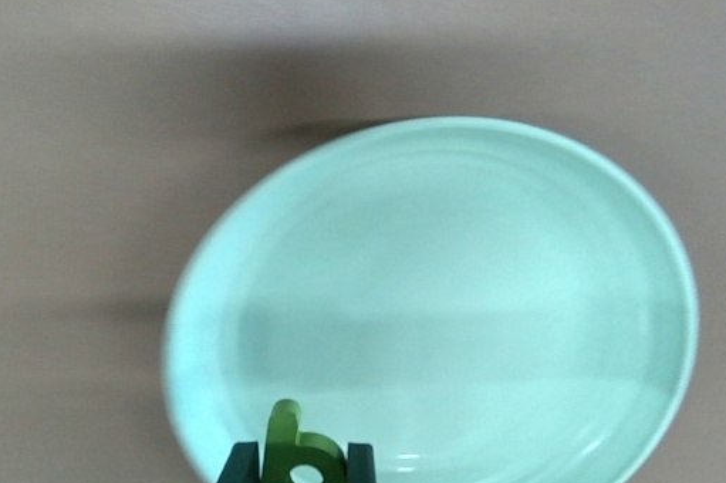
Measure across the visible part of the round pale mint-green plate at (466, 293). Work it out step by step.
True size ≈ 19.0 cm
Opposite edges: (188, 265), (689, 373)
Size in the image = √((689 − 188)² + (373 − 265)²) = 513 px
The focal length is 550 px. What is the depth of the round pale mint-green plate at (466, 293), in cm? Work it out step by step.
Depth = focal length × true size / size in the image = 550 × 19.0 / 513 = 20.4 cm
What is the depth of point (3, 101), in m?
0.19
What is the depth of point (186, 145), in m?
0.20
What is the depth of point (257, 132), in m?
0.19
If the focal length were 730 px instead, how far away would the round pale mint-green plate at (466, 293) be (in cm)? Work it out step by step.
Depth = focal length × true size / size in the image = 730 × 19.0 / 513 = 27.0 cm
